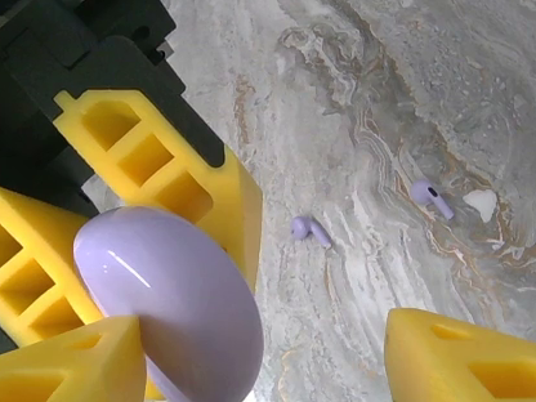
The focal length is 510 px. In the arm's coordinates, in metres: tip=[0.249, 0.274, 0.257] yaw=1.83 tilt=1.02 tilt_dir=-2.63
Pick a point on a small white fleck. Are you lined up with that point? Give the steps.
Small white fleck: pixel (479, 205)
Spot straight below the gripper: (266, 334)
Offset right in the picture ≈ 0.051 m
Offset up in the picture ≈ 0.109 m
Picture right, in the arm's axes = (cos(yaw), sin(yaw)) = (cos(1.83), sin(1.83)) = (-0.256, 0.967)
Picture up, in the arm's axes = (-sin(yaw), cos(yaw)) = (-0.967, -0.256)
Move = offset right × picture right + offset up × picture up = 0.051 × (-0.256, 0.967) + 0.109 × (-0.967, -0.256) = (-0.118, 0.021) m
New position = tip + move = (0.249, 0.274) + (-0.118, 0.021) = (0.131, 0.295) m
Distance to move = √((-0.118)² + 0.021²) = 0.120 m
Lined up (within 0.02 m)? 0.120 ≥ 0.02, so no
